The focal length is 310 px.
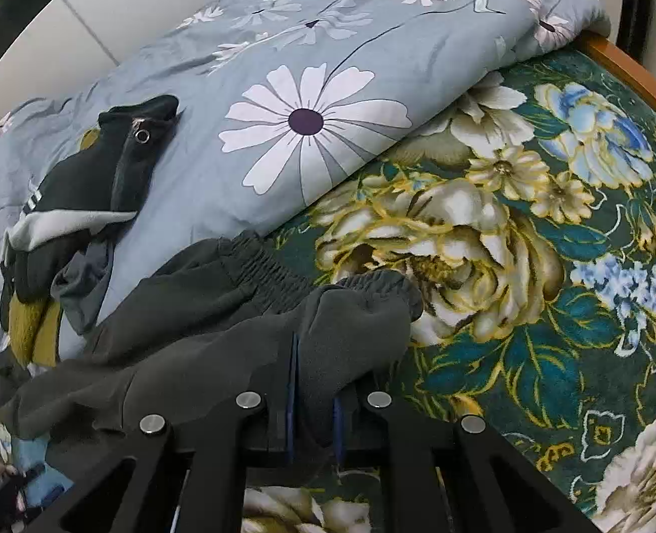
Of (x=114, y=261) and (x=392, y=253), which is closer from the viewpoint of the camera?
(x=392, y=253)

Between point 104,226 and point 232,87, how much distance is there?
0.272 metres

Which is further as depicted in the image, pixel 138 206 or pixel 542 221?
pixel 138 206

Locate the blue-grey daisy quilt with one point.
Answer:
[309,68]

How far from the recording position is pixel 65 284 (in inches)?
11.31

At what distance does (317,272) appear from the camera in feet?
0.954

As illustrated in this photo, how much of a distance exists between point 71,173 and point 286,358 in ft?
1.384

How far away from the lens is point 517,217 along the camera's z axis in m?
0.252

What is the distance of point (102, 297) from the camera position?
1.010 feet

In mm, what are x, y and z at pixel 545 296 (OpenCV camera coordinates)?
(188, 27, 216)

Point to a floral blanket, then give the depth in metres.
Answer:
(535, 268), 0.228 metres

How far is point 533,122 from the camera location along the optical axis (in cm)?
28.0

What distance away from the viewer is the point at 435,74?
0.282 meters

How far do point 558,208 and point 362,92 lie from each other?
9.42 inches

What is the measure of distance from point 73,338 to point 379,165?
0.460 m

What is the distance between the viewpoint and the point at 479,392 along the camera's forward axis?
0.204 m

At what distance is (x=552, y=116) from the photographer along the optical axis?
0.275 m

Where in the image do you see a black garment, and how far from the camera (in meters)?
[108,178], 0.309 meters

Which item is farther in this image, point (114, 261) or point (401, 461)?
point (114, 261)

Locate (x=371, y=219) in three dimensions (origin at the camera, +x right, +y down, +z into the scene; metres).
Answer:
(0.043, -0.046, 0.296)
